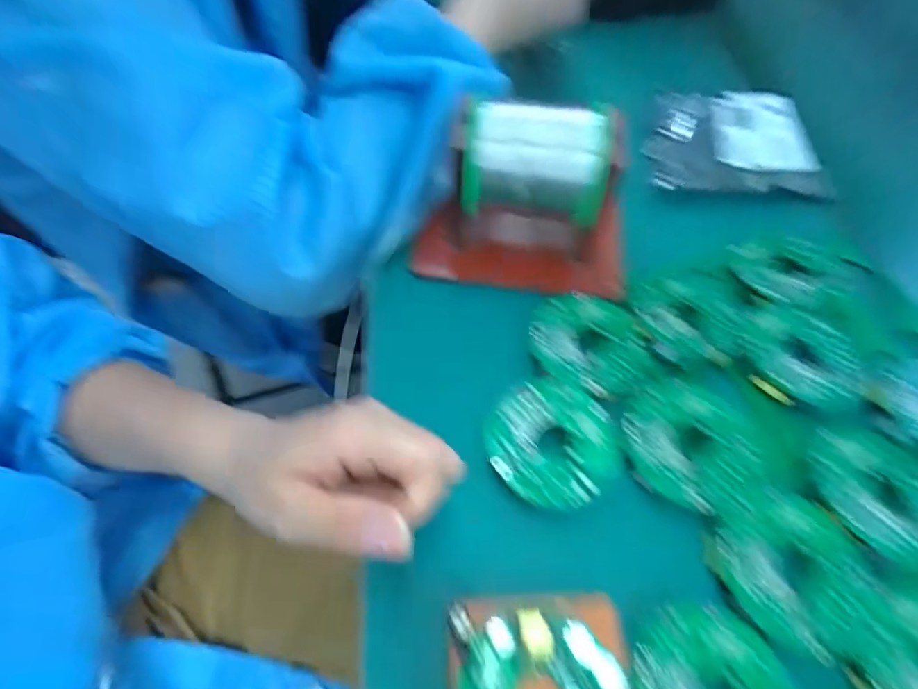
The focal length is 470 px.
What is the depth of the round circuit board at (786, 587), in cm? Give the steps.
Opposite edges: (753, 494), (878, 644)
True span ~ 9.0 cm
Apparent span = sqrt((878 - 753)**2 + (644 - 494)**2) = 195 px
Distance = focal length * true span / apparent span = 470 * 9.0 / 195 = 21.7 cm
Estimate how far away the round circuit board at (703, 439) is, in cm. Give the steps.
Opposite edges: (640, 390), (744, 495)
True span ~ 7.7 cm
Apparent span = sqrt((744 - 640)**2 + (495 - 390)**2) = 148 px
Distance = focal length * true span / apparent span = 470 * 7.7 / 148 = 24.5 cm
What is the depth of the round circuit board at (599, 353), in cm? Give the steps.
Opposite edges: (529, 351), (650, 351)
True span ~ 7.1 cm
Apparent span = 650 - 529 = 121 px
Distance = focal length * true span / apparent span = 470 * 7.1 / 121 = 27.6 cm
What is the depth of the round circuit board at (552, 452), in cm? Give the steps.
Opposite edges: (484, 444), (619, 444)
True span ~ 7.0 cm
Apparent span = 619 - 484 = 135 px
Distance = focal length * true span / apparent span = 470 * 7.0 / 135 = 24.4 cm
